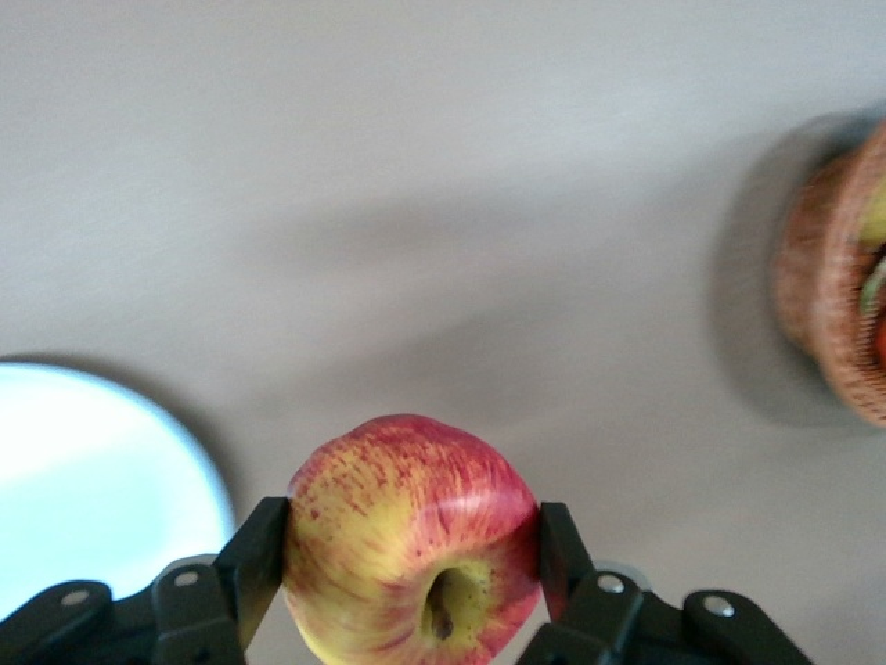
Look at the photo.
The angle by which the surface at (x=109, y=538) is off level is 2 deg.
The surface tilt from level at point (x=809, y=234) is 69 deg.
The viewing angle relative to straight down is 19 deg.
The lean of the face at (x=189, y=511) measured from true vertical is 65 deg.
